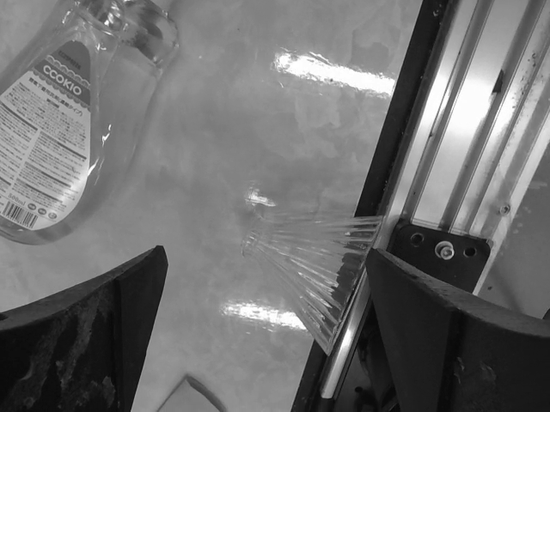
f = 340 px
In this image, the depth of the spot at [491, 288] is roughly 10.2 inches.
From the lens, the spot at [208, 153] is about 9.4 inches away.
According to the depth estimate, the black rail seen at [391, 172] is 9.7 inches from the camera.
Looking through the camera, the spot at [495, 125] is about 8.8 inches away.
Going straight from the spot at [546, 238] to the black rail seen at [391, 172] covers 4.9 inches.
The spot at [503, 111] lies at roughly 8.7 inches from the camera.
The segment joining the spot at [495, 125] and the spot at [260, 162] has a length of 6.3 inches.
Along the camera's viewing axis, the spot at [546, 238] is 9.7 inches out.
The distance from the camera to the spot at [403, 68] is 8.7 inches.
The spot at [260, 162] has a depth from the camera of 9.5 inches.
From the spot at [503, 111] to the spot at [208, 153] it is 7.9 inches.
